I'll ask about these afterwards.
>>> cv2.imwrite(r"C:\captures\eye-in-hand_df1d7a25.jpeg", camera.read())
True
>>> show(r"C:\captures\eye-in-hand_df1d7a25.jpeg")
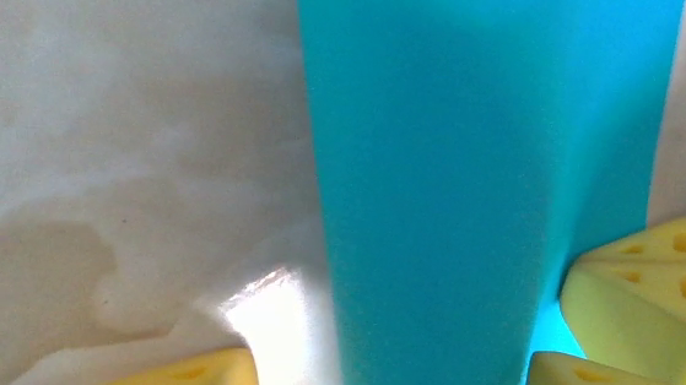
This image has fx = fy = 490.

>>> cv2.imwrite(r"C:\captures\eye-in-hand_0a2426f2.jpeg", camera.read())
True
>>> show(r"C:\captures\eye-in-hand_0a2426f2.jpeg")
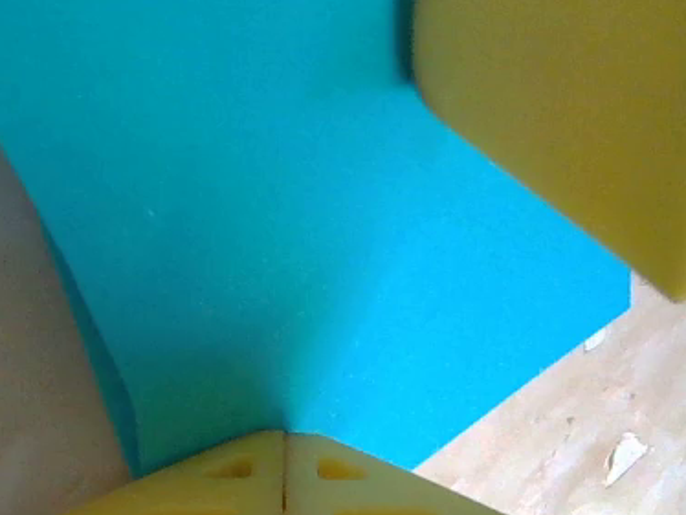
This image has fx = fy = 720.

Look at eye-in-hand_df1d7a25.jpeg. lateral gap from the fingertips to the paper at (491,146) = 2.0 cm right
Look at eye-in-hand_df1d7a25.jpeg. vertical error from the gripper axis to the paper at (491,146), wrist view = 4.0 cm up
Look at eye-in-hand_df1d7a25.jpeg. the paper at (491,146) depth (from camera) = 9.4 cm
